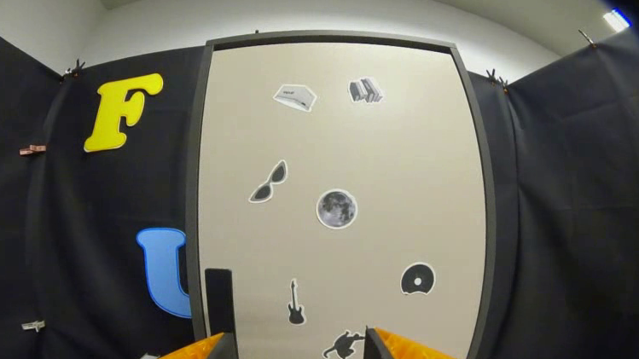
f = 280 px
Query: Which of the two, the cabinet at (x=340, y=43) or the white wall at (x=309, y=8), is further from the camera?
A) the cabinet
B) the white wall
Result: B
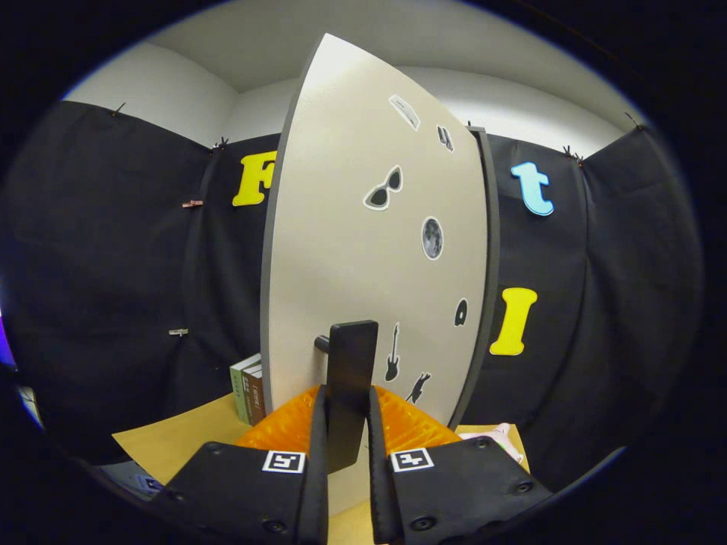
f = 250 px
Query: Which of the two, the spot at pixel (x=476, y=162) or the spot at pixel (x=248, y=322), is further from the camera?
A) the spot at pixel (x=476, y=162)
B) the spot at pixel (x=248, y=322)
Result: B
